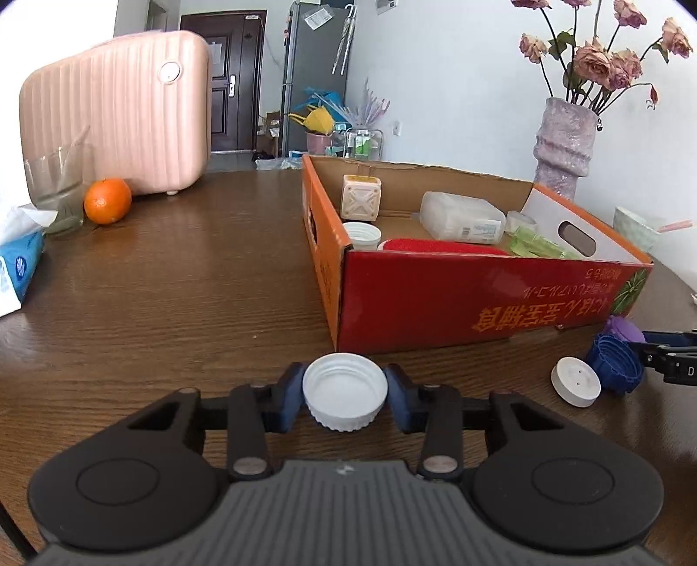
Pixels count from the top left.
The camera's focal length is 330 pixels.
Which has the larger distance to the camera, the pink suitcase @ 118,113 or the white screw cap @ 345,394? the pink suitcase
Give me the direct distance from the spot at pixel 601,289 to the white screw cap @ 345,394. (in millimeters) 228 millimetres
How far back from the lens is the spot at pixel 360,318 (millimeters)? 171 millimetres
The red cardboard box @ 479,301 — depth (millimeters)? 181 millimetres
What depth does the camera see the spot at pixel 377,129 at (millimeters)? 2001 millimetres
